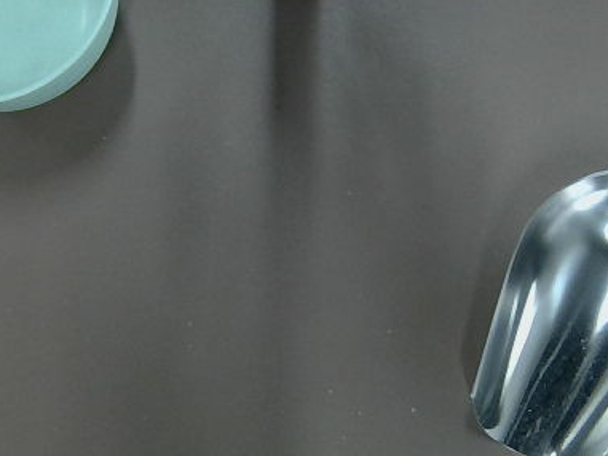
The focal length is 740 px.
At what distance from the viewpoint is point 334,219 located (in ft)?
1.306

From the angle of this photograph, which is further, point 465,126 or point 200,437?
point 465,126

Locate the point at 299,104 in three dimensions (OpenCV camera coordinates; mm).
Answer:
(-3, -68, 412)

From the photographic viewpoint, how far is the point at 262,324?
1.274 ft

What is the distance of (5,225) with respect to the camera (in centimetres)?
40.5

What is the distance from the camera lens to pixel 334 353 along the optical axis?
15.11 inches

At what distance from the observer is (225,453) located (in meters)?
0.375

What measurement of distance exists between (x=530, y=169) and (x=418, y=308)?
0.096 m

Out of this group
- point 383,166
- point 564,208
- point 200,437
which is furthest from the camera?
point 383,166

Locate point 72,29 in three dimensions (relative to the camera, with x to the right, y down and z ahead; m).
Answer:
(-0.130, -0.112, 0.419)

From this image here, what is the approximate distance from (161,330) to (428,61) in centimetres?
20.7

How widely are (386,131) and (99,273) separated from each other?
174 mm

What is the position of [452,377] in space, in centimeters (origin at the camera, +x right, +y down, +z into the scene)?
(7.6, 7.7, 37.9)

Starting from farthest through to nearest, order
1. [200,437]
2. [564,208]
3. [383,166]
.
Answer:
[383,166]
[200,437]
[564,208]

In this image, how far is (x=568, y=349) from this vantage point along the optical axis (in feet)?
1.159

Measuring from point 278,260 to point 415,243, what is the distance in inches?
2.90

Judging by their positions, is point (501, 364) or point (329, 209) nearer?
point (501, 364)

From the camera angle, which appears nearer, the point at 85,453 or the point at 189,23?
the point at 85,453

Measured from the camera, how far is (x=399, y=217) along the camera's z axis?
0.397 metres

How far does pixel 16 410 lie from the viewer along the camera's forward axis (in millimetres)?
384

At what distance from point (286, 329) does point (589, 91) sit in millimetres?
208

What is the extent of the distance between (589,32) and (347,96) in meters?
0.137

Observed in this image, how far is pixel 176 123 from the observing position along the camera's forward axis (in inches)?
16.24
